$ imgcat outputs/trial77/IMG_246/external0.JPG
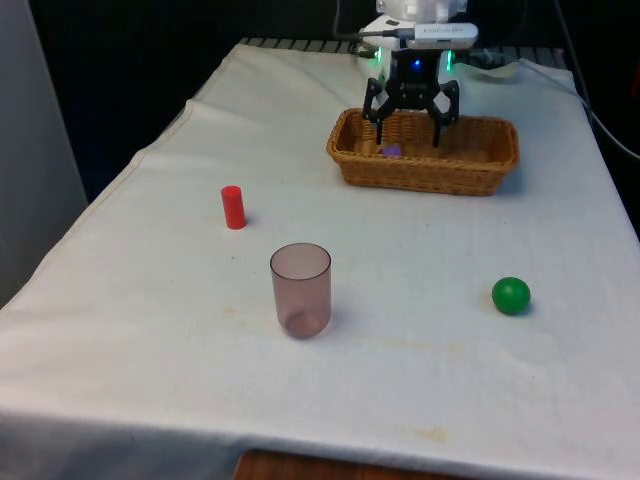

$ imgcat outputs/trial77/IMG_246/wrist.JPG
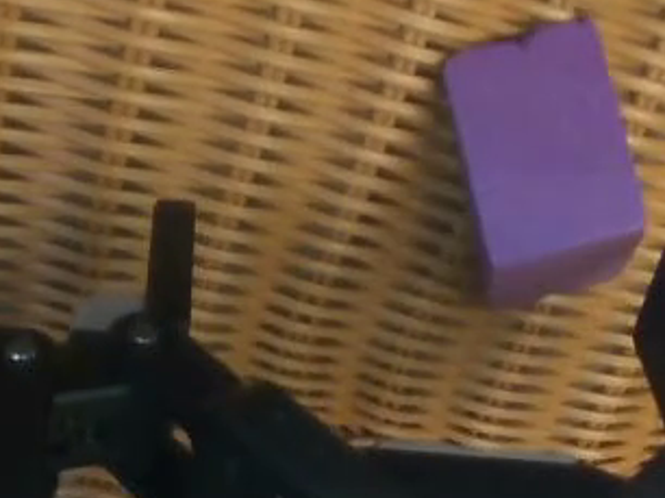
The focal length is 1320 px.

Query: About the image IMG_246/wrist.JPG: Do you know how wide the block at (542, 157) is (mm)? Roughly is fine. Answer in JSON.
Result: {"value_mm": 30}
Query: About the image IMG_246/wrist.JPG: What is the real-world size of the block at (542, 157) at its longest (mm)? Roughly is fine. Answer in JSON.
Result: {"value_mm": 53}
